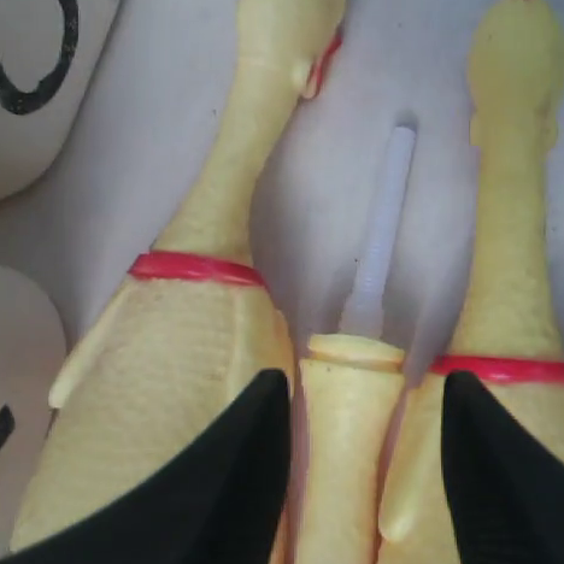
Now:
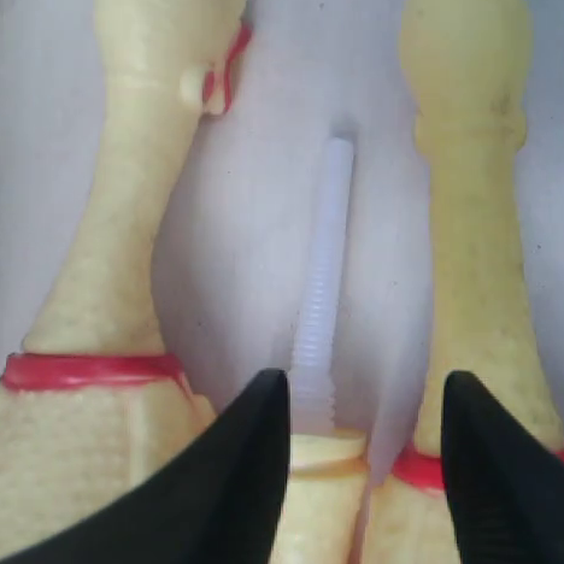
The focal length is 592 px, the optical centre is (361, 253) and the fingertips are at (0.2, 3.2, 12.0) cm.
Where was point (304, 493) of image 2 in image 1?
[356, 379]
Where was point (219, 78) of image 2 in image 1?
[316, 71]
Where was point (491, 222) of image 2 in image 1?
[526, 193]
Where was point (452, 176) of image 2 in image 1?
[499, 158]
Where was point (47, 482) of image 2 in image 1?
[173, 342]
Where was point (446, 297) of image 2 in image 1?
[485, 243]
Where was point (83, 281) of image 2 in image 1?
[208, 203]
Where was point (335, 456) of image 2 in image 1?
[382, 357]
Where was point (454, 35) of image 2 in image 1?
[514, 55]
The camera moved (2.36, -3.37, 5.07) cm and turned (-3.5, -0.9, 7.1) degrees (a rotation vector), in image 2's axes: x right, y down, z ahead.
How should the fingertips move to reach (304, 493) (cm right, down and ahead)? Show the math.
Match in image 1: (356, 379)
Lens distortion: small
Corrected for the turn = (356, 379) rotated by (3.5, 0.9, -7.1) degrees = (379, 341)
Shift in y = 341 - 493 = -152 px
Pixels from centre = 341 - 253 = 88 px
Depth = (focal length * move down - pixels from centre * move ahead) / shift = (592 * (-3.37) - 88 * 5.07) / (-152) = (-1995.04 - 446.16) / (-152) = -2441.2 / (-152) = 16.1 cm
Right of the camera = (x - centre x) * depth / focal length = (304 - 361) * 16.1 / 592 = -1.6 cm
Down from the camera = (y - centre y) * depth / focal length = (493 - 253) * 16.1 / 592 = 6.5 cm
Offset = (right, down, depth) - fingertips = (-1.6, 6.5, 16.1) - (0.2, 3.2, 12.0) = (-1.8, 3.3, 4.1) cm
Between the fingers? no
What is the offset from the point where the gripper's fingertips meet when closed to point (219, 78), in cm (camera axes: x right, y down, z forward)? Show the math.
Match in image 1: (316, 71)
Lens distortion: small
Corrected for the turn = (316, 71) rotated by (3.5, 0.9, -7.1) degrees = (300, 38)
Shift in x = 300 - 219 = 81 px
Pixels from centre = 300 - 361 = -61 px
Depth = (focal length * move right - pixels from centre * move ahead) / shift = (592 * 2.36 - (-61) * 5.07) / 81 = (1397.12 - (-309.27)) / 81 = 1706.39 / 81 = 21.1 cm
Right of the camera = (x - centre x) * depth / focal length = (219 - 361) * 21.1 / 592 = -5.1 cm
Down from the camera = (y - centre y) * depth / focal length = (78 - 253) * 21.1 / 592 = -6.2 cm
Offset = (right, down, depth) - fingertips = (-5.1, -6.2, 21.1) - (0.2, 3.2, 12.0) = (-5.3, -9.4, 9.1) cm
Between the fingers? no
